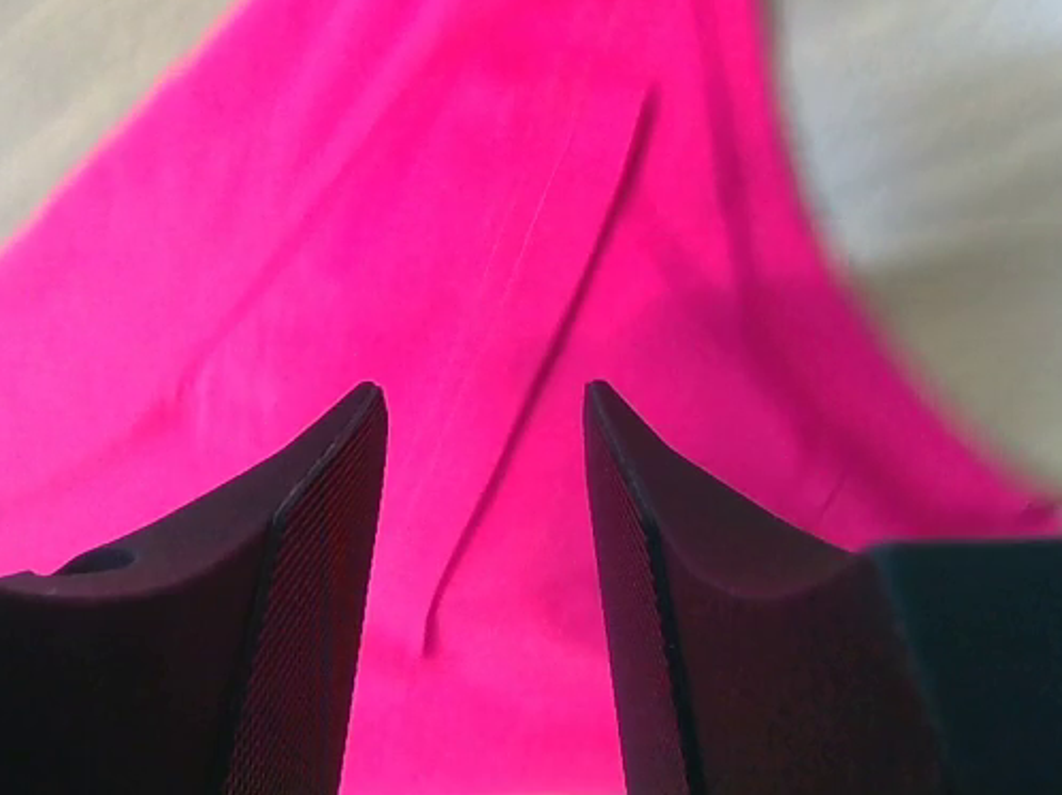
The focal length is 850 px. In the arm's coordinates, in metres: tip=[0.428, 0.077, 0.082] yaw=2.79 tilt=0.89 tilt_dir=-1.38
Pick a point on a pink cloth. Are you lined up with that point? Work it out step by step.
Pink cloth: at (472, 171)
Going straight down, the gripper lands at: (632, 339)
Gap right in the image ≈ -0.045 m
Gap up in the image ≈ 0.040 m
Image right, in the arm's axes = (cos(yaw), sin(yaw)) = (cos(2.79), sin(2.79)) = (-0.939, 0.344)
Image up, in the arm's axes = (-sin(yaw), cos(yaw)) = (-0.344, -0.939)
Move = gap right × image right + gap up × image up = -0.045 × (-0.939, 0.344) + 0.040 × (-0.344, -0.939) = (0.028, -0.053) m
Goal = tip + move = (0.428, 0.077) + (0.028, -0.053) = (0.456, 0.024) m
Length of the move = √(0.028² + (-0.053)²) = 0.060 m
Lined up (within 0.02 m)? 0.060 ≥ 0.02, so no
